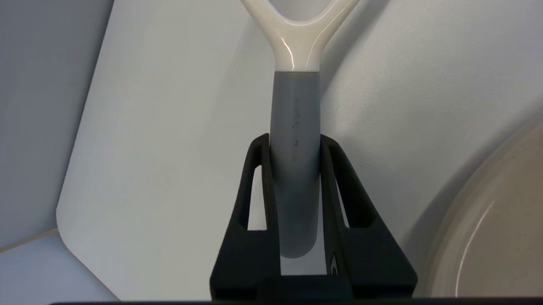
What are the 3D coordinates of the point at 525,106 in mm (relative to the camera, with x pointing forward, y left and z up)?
(105, -97, 19)

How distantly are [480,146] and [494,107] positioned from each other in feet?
0.053

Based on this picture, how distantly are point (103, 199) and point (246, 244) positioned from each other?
183 millimetres

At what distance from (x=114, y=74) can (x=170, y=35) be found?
0.054m

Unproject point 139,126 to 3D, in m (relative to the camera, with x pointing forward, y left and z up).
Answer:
(0.184, 0.092, 0.020)

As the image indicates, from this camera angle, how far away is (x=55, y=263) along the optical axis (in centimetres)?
21.2

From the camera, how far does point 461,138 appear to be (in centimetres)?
11.5

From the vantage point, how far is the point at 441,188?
0.120 m

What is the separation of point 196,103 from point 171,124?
24mm

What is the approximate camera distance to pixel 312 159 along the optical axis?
4.41 inches

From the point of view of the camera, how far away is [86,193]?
21.5 centimetres

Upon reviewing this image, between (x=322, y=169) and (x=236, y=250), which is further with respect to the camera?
(x=322, y=169)

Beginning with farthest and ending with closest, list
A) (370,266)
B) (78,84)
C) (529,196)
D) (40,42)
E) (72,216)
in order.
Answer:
(72,216) > (78,84) > (40,42) > (529,196) > (370,266)

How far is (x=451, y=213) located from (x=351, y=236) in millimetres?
66

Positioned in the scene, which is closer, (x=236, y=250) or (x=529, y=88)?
(x=236, y=250)

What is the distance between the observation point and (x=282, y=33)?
0.105 m

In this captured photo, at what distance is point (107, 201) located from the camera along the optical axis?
0.679ft

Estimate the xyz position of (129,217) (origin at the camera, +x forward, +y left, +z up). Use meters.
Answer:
(0.201, 0.108, -0.045)

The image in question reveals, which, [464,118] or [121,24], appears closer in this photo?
[464,118]

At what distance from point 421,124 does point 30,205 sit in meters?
0.276

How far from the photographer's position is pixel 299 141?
109 millimetres

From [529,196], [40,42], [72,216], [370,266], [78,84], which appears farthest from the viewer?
[72,216]

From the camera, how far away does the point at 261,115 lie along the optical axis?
148mm
